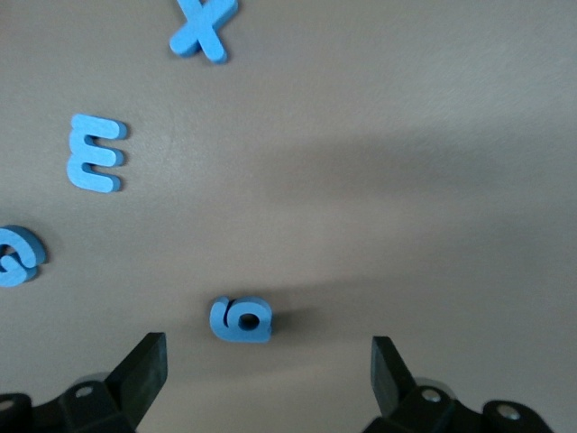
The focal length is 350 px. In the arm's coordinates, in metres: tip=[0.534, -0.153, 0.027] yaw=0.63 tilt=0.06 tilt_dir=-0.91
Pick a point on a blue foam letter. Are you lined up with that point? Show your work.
Blue foam letter: at (229, 327)
Going straight down, the gripper lands at: (272, 326)
Gap right in the picture ≈ -0.024 m
Gap up in the picture ≈ 0.000 m
Picture right, in the arm's axes = (cos(yaw), sin(yaw)) = (cos(0.63), sin(0.63)) = (0.808, 0.589)
Picture up, in the arm's axes = (-sin(yaw), cos(yaw)) = (-0.589, 0.808)
Move = gap right × picture right + gap up × picture up = -0.024 × (0.808, 0.589) + 0.000 × (-0.589, 0.808) = (-0.019, -0.014) m
New position = tip + move = (0.534, -0.153) + (-0.019, -0.014) = (0.515, -0.167) m
Distance to move = √((-0.019)² + (-0.014)²) = 0.024 m
Lined up (within 0.02 m)? 0.024 ≥ 0.02, so no
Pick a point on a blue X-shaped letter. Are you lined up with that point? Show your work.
Blue X-shaped letter: at (207, 17)
Going straight down, the gripper lands at: (272, 326)
Gap right in the picture ≈ -0.025 m
Gap up in the picture ≈ 0.156 m
Picture right, in the arm's axes = (cos(yaw), sin(yaw)) = (cos(0.63), sin(0.63)) = (0.808, 0.589)
Picture up, in the arm's axes = (-sin(yaw), cos(yaw)) = (-0.589, 0.808)
Move = gap right × picture right + gap up × picture up = -0.025 × (0.808, 0.589) + 0.156 × (-0.589, 0.808) = (-0.112, 0.111) m
New position = tip + move = (0.534, -0.153) + (-0.112, 0.111) = (0.422, -0.042) m
Distance to move = √((-0.112)² + 0.111²) = 0.158 m
Lined up (within 0.02 m)? 0.158 ≥ 0.02, so no
